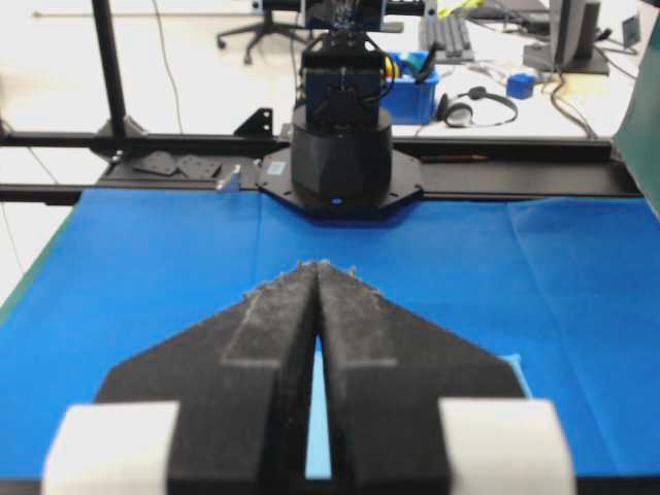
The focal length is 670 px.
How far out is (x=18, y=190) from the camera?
34.78 inches

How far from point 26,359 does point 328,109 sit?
1.294 ft

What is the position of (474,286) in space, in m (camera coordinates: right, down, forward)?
(0.153, 0.030, 0.688)

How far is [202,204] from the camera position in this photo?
0.834m

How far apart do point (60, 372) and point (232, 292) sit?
179 mm

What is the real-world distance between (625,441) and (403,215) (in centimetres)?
38.8

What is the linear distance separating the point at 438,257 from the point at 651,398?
262 mm

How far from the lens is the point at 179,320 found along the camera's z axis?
0.633 meters

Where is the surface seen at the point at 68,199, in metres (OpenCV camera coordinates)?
(-0.338, -0.076, 0.881)

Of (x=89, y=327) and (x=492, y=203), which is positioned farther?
(x=492, y=203)

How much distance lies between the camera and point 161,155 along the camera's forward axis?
0.952 m

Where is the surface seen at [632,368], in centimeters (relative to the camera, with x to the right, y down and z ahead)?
(26.5, 9.6, 57.9)

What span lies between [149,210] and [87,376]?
29.9 centimetres

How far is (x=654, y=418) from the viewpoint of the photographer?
0.526 m

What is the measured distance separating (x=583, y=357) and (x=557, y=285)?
11.7 centimetres

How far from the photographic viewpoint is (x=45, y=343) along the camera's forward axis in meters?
0.601

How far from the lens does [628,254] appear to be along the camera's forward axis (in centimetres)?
74.5

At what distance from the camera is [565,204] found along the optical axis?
84.6cm

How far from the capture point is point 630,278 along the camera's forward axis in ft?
2.301
